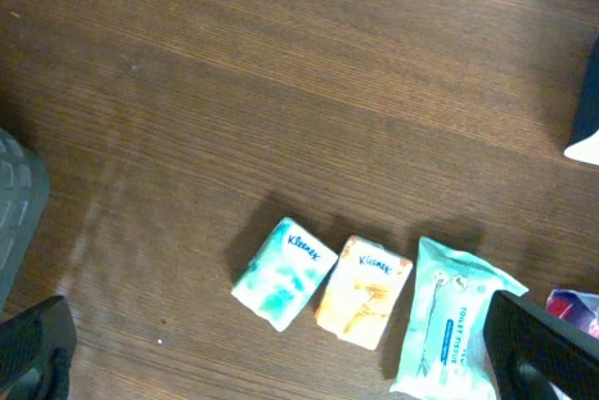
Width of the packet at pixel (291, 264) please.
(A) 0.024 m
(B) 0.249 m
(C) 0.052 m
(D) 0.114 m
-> C
